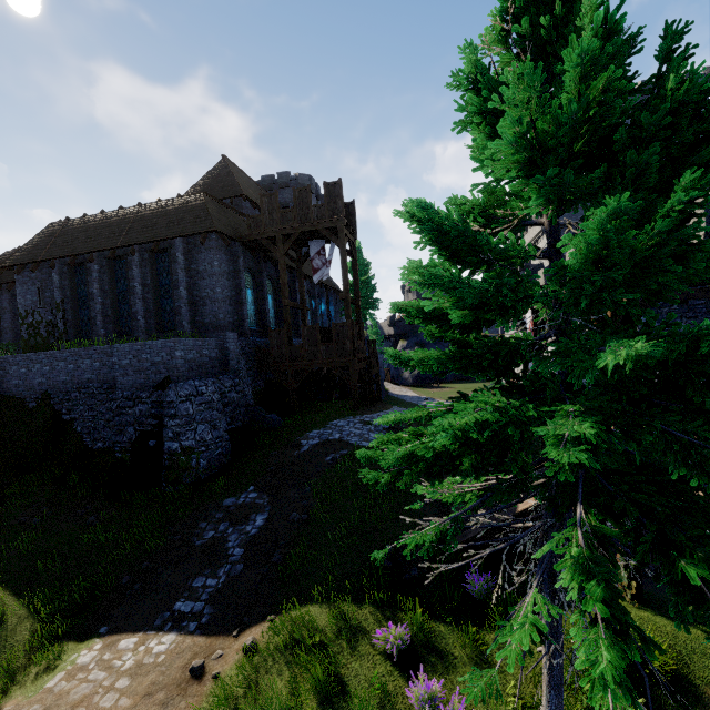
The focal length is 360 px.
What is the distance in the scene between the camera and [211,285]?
66.3ft

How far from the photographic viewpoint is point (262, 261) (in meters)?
24.6

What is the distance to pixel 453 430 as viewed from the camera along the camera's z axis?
10.5ft

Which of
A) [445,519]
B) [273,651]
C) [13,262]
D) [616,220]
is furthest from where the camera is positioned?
[13,262]

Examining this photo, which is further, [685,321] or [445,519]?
[685,321]

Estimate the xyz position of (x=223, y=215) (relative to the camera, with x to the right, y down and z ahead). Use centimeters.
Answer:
(-828, -877, 2236)

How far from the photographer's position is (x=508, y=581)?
827cm

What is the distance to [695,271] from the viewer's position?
3.52 metres

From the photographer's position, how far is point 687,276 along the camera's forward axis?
3838 mm

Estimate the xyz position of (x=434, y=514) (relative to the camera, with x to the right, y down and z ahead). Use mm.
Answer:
(2467, 4950, 11039)

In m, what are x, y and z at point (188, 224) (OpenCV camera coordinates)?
(-9.54, -7.45, 20.28)

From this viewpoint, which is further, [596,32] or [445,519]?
[445,519]

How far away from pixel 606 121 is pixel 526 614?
4.40 m

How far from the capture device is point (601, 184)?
11.0ft

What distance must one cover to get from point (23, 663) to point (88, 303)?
1903cm

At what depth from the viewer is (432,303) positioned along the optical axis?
4.40 meters

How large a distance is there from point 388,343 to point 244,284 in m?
45.5

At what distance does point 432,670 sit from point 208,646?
4.92 m

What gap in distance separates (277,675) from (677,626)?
6724 millimetres

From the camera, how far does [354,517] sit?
10406 mm

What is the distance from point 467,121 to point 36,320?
28919 mm

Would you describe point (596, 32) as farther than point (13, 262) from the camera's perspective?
No

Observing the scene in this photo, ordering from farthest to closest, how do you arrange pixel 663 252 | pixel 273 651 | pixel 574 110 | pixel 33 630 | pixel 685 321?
pixel 685 321 → pixel 33 630 → pixel 273 651 → pixel 574 110 → pixel 663 252
